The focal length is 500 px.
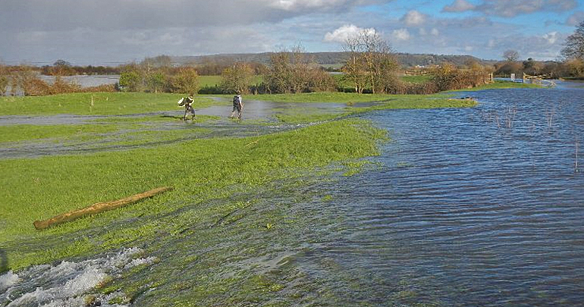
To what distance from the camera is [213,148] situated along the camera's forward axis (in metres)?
24.0

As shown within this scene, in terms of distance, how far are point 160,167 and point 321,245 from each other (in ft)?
38.3

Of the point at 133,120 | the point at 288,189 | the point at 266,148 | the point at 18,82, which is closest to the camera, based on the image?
the point at 288,189

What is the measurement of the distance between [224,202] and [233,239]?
3423mm

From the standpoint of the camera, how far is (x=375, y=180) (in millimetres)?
14711

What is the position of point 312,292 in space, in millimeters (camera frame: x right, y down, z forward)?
(304, 2036, 7355)

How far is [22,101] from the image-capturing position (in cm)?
6000

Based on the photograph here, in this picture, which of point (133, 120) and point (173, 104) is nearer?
point (133, 120)

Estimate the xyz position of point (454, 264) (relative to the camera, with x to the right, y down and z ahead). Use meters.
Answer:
(2.59, 1.77, 8.04)

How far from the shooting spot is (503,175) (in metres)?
14.5

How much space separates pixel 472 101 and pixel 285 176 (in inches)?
1391

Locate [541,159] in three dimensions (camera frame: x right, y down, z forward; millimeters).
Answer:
(8256, 200, 16656)

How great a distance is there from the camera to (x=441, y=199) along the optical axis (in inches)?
479

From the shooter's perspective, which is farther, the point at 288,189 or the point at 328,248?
the point at 288,189

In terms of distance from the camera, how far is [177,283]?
8.33 metres

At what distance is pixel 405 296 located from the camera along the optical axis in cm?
697

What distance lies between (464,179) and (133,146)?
18.5 m

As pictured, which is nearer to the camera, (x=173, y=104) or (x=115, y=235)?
(x=115, y=235)

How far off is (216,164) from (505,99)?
40.8 metres

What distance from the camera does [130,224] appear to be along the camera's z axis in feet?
42.2

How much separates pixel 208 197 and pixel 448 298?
895 centimetres

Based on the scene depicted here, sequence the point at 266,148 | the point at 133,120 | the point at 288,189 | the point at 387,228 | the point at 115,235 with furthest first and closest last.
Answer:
the point at 133,120, the point at 266,148, the point at 288,189, the point at 115,235, the point at 387,228

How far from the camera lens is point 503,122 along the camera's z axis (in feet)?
95.5
